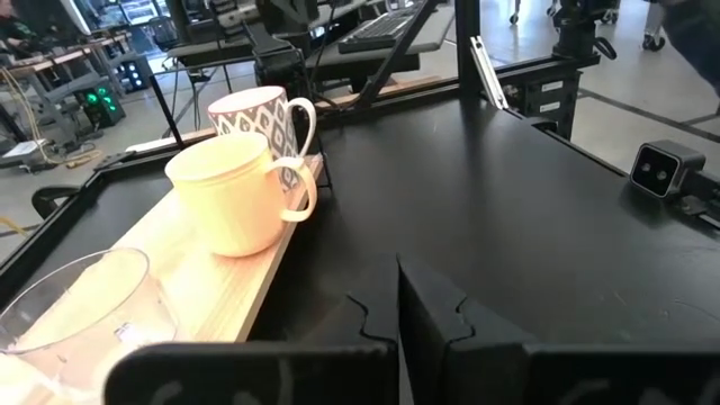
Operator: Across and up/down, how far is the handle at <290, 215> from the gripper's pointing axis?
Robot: left 7.5 cm and down 6.3 cm
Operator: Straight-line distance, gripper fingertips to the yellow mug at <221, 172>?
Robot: 20.6 cm
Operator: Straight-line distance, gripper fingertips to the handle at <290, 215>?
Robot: 22.9 cm
